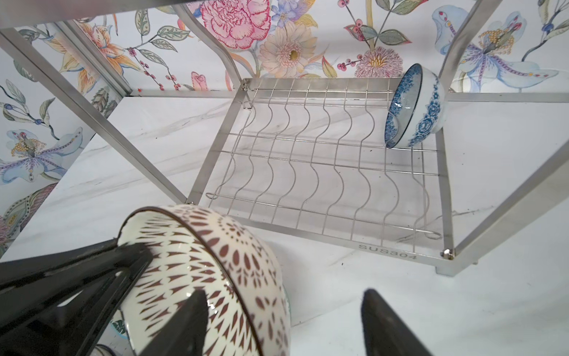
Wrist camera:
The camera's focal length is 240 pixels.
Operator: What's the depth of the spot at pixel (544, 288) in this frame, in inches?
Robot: 11.7 in
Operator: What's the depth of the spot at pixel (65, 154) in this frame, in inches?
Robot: 25.0 in
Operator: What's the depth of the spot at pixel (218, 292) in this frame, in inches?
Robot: 6.5 in
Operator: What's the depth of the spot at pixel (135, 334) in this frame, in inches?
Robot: 6.0 in
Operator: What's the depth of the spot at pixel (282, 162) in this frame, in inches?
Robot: 18.3 in
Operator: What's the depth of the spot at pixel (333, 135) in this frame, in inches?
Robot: 18.4 in
